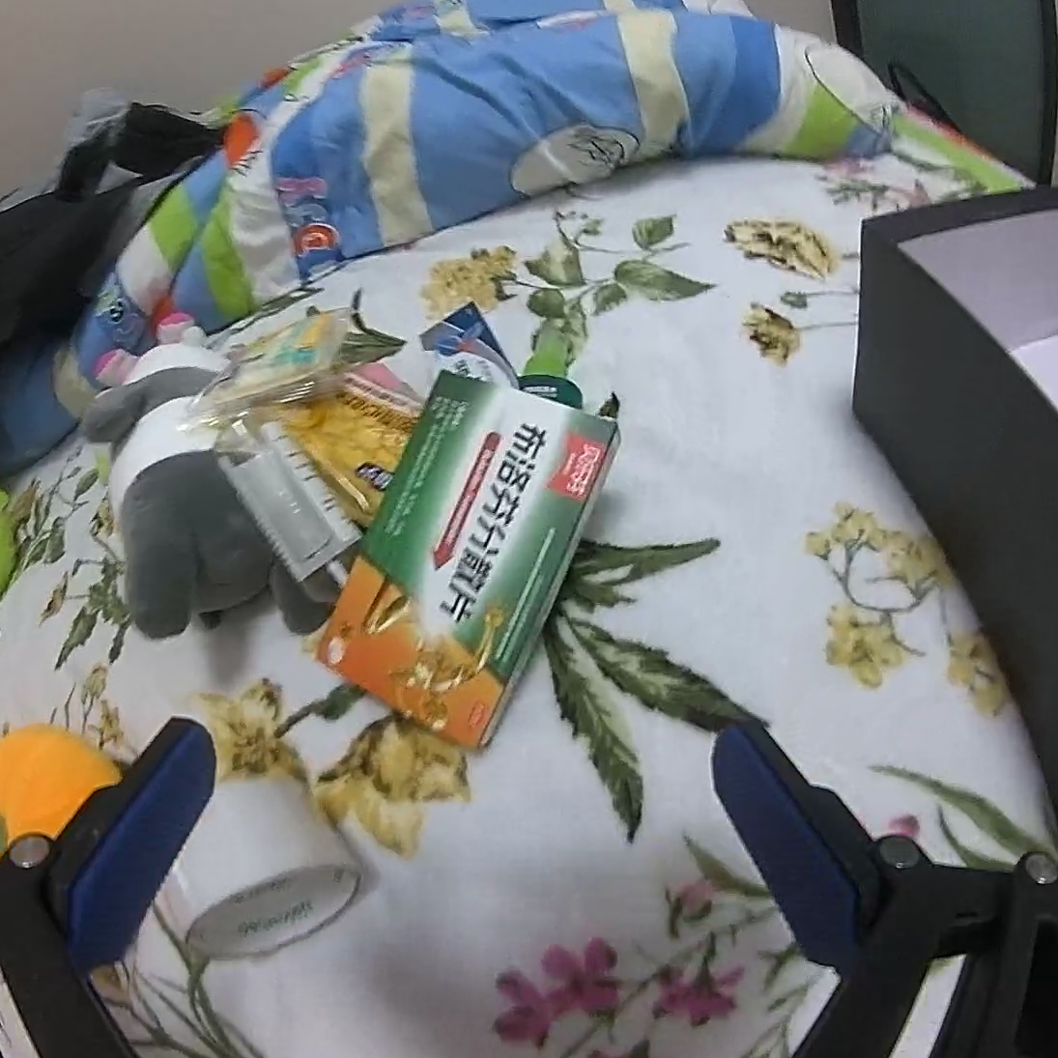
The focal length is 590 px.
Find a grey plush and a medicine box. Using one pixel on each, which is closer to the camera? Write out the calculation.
Grey plush: pixel (194, 543), depth ≈ 27.2 cm
Medicine box: pixel (474, 553), depth ≈ 23.9 cm
Comparison: 23.9 < 27.2
Closer: medicine box
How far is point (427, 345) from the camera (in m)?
0.352
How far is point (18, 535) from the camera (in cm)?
55.0
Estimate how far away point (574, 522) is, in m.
0.228
